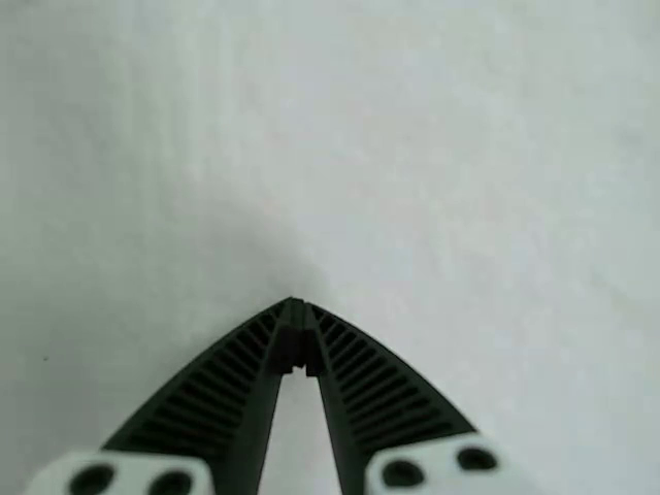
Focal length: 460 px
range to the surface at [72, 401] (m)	0.142
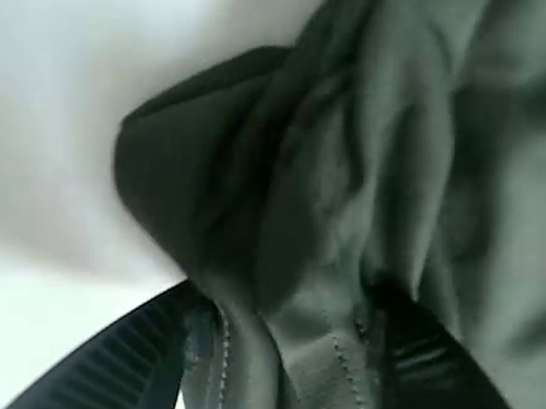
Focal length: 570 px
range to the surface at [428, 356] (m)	0.100
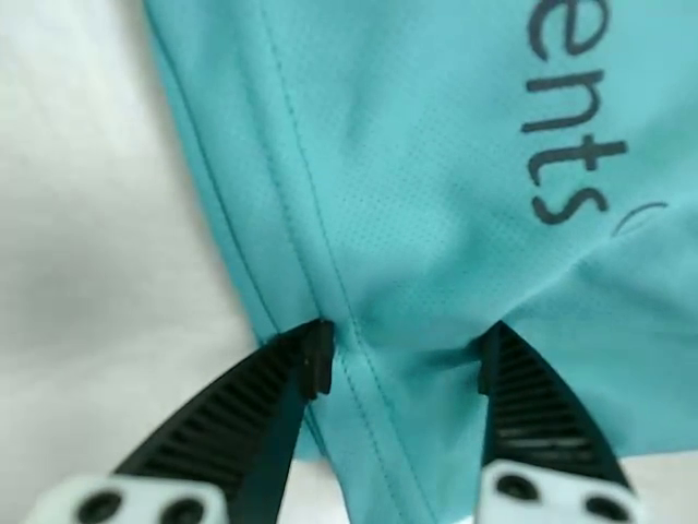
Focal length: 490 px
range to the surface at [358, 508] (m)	0.154
